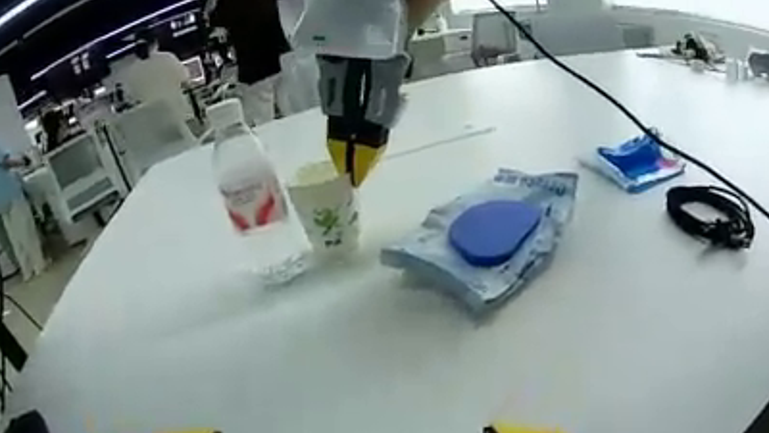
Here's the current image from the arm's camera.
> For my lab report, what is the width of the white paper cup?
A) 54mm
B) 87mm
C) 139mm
A
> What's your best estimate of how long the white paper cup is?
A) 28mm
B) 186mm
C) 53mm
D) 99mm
D
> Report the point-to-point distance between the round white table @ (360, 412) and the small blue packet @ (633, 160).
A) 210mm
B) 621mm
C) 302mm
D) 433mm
D
